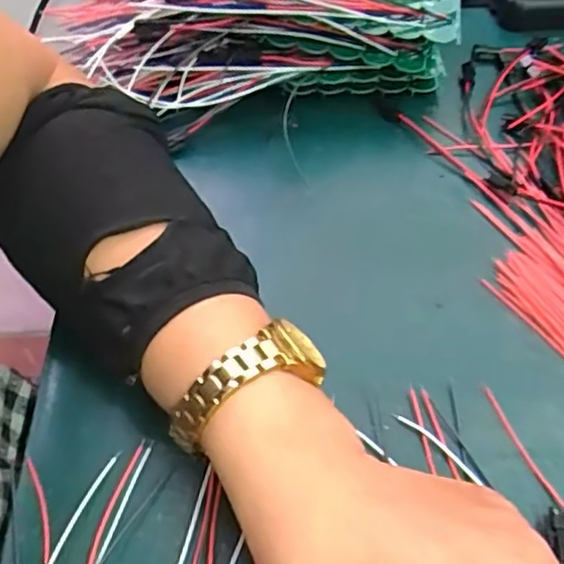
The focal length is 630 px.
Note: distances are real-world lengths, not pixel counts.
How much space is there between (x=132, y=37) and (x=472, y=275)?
22.7 centimetres

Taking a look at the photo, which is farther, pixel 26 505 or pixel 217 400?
pixel 26 505

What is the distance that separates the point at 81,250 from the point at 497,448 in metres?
0.183

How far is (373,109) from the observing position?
0.378 m

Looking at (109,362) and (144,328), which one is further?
(109,362)

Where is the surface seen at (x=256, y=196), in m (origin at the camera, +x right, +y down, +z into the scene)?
(-0.014, -0.048, 0.354)

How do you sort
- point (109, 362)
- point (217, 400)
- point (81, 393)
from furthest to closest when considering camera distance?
point (81, 393), point (109, 362), point (217, 400)

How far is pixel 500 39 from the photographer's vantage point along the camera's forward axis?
1.324 ft

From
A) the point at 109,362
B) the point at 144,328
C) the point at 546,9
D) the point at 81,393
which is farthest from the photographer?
the point at 546,9

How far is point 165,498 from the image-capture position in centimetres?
25.1

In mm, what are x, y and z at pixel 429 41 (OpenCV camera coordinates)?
(82, -134, 348)

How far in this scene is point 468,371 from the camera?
0.274 m

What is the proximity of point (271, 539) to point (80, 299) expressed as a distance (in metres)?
0.124

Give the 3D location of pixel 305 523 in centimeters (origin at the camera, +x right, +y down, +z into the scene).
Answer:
(0.7, 6.9, 18.2)

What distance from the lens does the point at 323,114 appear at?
14.92 inches

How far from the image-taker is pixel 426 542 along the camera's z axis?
0.171m

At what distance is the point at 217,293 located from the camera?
23.5 centimetres

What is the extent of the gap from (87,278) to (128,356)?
0.035 m

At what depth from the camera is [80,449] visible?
0.267 m

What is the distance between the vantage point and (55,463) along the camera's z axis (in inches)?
10.39

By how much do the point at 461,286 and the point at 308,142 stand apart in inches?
5.06

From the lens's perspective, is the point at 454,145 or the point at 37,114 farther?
the point at 454,145

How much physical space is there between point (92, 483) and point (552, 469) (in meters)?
0.184
